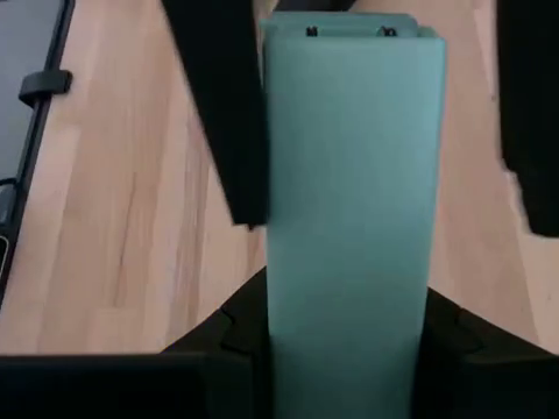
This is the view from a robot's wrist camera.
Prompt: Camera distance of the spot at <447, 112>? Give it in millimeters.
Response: 302 mm

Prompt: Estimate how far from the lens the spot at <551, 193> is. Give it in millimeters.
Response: 64 mm

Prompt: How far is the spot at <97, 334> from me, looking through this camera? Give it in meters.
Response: 0.304 m

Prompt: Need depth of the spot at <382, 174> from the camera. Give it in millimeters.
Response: 61 mm

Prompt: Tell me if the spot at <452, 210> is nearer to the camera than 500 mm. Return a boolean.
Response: True

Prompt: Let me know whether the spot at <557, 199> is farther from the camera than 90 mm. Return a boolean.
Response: False

